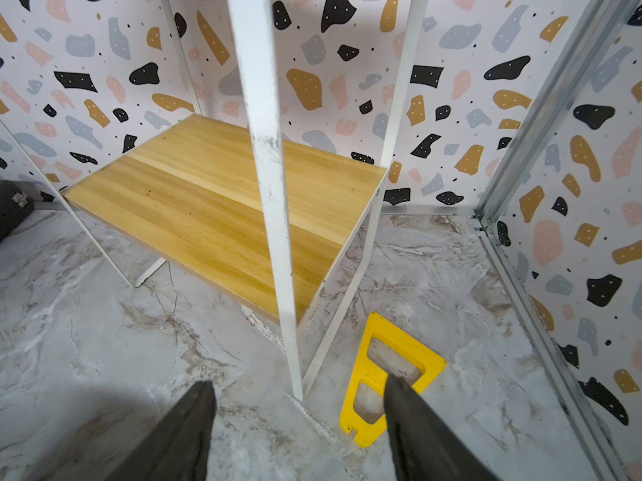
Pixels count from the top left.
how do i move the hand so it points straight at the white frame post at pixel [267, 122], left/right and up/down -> Left by 11 millimetres, then up by 81 millimetres
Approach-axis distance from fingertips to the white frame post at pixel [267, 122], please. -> 27 millimetres
